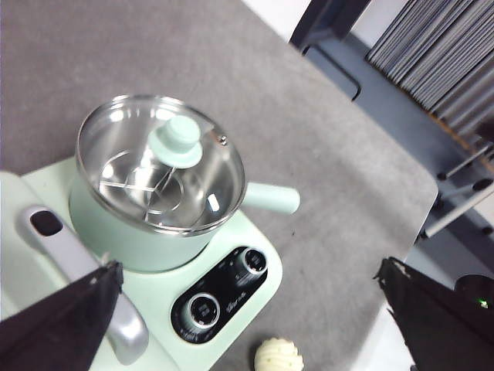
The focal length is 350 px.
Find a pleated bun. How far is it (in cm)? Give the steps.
Pixel: (279, 355)
Edges: (255, 353), (300, 353)
Size in pixels = 300 - 255 = 45 px
Actual size: about 5.3 cm
Depth = focal length * actual size / size in pixels = 350 * 5.3 / 45 = 41.2 cm
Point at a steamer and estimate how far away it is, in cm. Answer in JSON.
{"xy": [158, 182], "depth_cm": 35.6}
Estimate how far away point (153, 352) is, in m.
0.280
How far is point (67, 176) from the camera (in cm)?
36.7
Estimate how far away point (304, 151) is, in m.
0.681
